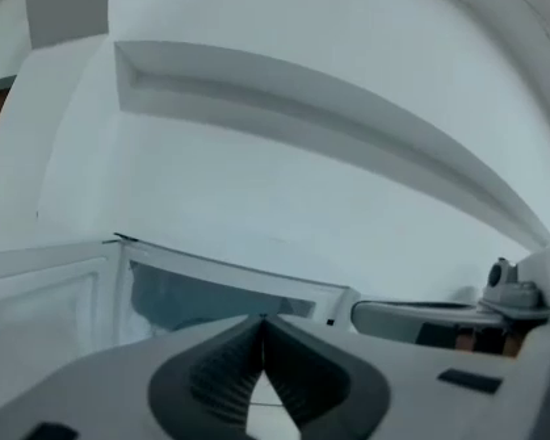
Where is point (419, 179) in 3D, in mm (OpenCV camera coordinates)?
(544, -151, 650)

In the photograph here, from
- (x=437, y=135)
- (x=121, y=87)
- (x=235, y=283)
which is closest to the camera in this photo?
(x=235, y=283)

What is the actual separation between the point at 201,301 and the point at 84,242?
1.223 ft

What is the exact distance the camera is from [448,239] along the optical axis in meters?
0.675

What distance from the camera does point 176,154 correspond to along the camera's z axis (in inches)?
20.31

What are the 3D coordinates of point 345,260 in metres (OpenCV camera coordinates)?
(0.220, 0.126, 0.592)

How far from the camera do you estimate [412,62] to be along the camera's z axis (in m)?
0.478

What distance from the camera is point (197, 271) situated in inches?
9.94

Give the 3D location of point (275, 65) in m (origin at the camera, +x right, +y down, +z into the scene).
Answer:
(0.003, -0.395, 0.428)

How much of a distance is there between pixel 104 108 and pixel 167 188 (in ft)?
1.037

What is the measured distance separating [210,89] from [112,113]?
31.7cm

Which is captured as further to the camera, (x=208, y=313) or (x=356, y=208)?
(x=356, y=208)

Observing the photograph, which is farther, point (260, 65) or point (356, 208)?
point (356, 208)

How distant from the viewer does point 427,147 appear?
0.602 meters

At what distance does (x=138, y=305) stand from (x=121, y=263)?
167 mm

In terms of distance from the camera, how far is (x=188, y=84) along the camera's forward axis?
1.707 feet

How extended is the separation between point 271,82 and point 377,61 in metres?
0.323

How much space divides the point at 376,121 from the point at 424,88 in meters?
0.205

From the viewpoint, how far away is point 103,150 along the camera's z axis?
46.2 cm

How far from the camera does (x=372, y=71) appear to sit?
0.446 m

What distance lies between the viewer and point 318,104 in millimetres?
561

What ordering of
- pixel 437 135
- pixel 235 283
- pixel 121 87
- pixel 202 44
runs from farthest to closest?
pixel 437 135, pixel 121 87, pixel 202 44, pixel 235 283
